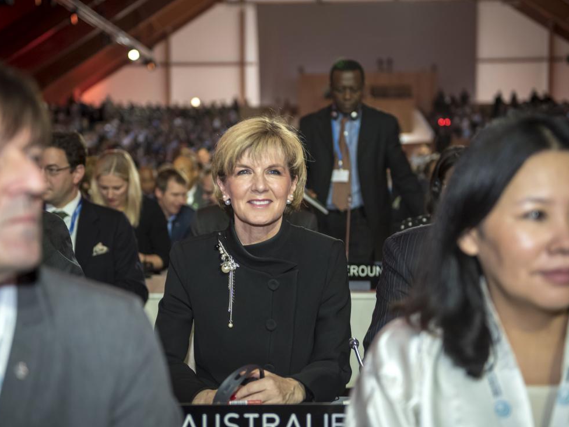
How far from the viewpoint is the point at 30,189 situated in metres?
1.26

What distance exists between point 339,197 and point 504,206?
3.75 metres

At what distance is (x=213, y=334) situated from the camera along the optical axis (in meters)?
2.69

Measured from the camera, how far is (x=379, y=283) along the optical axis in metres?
2.63

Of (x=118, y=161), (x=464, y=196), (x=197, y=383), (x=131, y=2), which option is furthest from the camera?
(x=131, y=2)

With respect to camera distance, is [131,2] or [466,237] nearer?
[466,237]

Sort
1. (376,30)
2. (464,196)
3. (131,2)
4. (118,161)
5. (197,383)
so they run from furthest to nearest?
(376,30) → (131,2) → (118,161) → (197,383) → (464,196)

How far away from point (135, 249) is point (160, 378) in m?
2.78

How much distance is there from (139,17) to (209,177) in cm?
1289

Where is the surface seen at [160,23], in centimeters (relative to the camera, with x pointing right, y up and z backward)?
(-345, 526, -2376)

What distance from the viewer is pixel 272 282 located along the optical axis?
2.70 m

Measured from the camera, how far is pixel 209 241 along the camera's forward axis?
2.80 meters

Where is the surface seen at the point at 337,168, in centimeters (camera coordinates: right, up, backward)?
(32, 28, -526)

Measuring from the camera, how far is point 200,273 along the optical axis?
2.73 meters

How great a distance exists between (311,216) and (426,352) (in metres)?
2.40

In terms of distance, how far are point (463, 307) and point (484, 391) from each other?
164mm

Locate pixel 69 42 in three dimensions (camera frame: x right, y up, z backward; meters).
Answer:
(-4.67, 3.71, -18.56)

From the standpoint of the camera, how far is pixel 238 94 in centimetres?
2621

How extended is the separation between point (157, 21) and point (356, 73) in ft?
63.7

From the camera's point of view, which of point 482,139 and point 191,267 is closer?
point 482,139

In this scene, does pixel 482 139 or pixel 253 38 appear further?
pixel 253 38

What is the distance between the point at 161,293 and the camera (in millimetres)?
4098

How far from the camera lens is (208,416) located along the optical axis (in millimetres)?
1911
